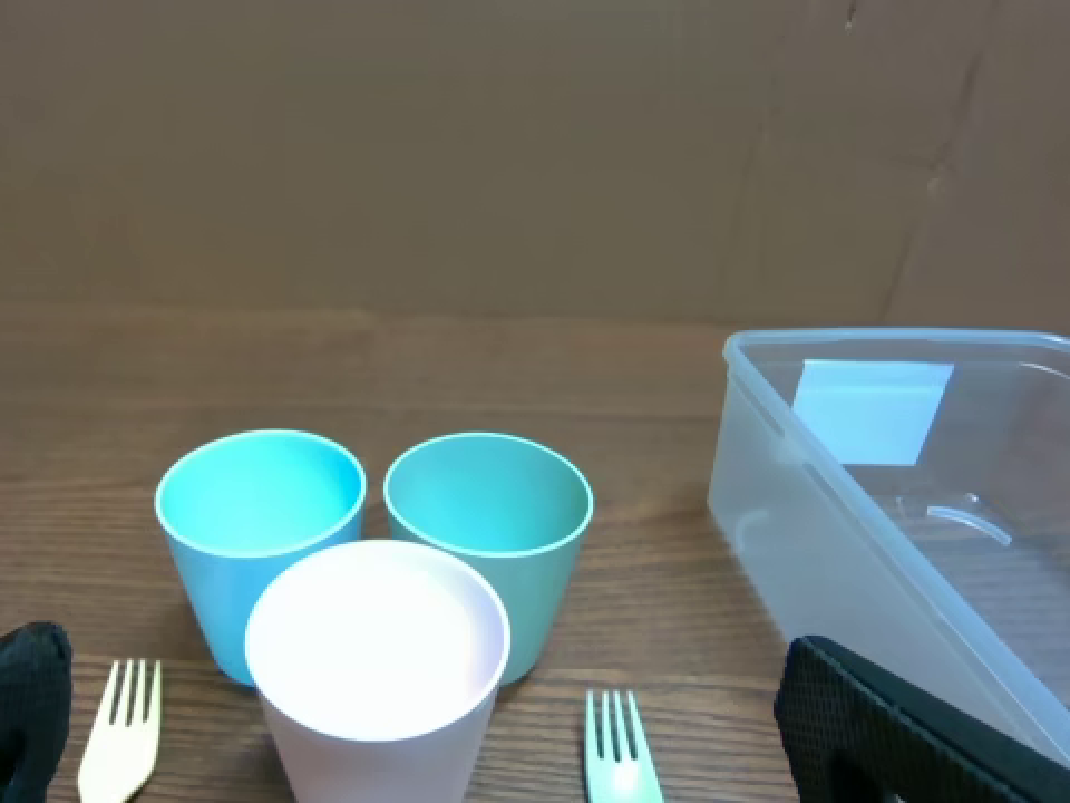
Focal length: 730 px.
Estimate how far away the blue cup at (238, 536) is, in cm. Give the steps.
Actual span ≈ 7.8 cm
Edge pixels: (191, 603), (310, 436)
Span in pixels = √((310 − 191)² + (603 − 436)²) = 205 px
Depth = focal length × actual span ÷ span in pixels = 730 × 7.8 ÷ 205 = 27.8 cm
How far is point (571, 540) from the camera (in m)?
0.248
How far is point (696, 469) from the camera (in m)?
0.432
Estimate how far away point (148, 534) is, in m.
0.370
